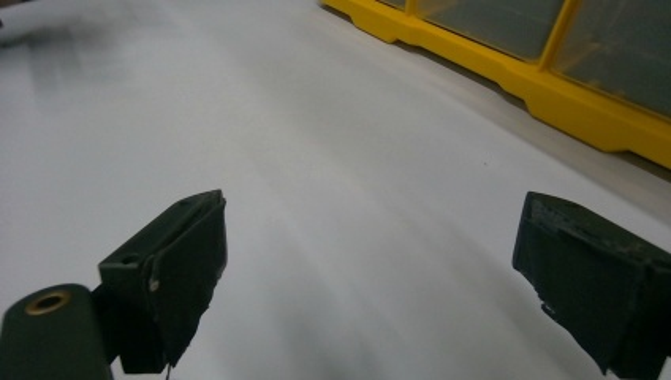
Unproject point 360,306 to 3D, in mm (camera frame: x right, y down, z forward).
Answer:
(11, 50, 148)

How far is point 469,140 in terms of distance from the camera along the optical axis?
8.56 inches

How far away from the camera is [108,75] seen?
297 mm

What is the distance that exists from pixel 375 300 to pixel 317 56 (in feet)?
0.74

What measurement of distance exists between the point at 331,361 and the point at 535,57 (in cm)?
22.0

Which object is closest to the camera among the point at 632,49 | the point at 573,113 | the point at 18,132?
the point at 632,49

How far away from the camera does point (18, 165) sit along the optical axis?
0.22 m

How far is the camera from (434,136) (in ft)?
0.72

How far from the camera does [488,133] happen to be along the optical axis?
0.22 metres

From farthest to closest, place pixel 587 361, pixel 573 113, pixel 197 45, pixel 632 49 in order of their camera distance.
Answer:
pixel 197 45 → pixel 573 113 → pixel 632 49 → pixel 587 361

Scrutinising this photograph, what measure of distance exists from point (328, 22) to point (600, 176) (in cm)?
27.3

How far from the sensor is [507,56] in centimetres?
23.6

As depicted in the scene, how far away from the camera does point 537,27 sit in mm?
213

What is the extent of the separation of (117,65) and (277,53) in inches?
5.70

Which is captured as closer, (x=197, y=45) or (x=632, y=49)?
(x=632, y=49)

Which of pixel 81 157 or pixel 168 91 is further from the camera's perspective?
pixel 168 91

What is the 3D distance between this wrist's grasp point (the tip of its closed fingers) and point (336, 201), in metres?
0.08

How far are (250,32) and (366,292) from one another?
294 millimetres

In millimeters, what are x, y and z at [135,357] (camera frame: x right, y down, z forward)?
(-39, 32, 66)

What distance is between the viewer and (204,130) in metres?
0.24

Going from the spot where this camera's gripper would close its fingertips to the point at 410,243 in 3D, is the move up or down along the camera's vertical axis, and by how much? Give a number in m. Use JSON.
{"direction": "down", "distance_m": 0.020}

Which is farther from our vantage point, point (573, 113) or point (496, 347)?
point (573, 113)

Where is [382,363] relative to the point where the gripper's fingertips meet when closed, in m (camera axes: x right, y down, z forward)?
(0.009, 0.061, 0.020)

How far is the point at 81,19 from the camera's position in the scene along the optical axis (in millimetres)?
386

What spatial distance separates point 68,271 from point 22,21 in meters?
0.39

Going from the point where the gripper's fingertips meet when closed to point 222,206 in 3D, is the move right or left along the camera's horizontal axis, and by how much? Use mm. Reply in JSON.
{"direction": "left", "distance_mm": 37}

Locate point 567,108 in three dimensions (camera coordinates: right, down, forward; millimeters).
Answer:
(142, -49, 208)
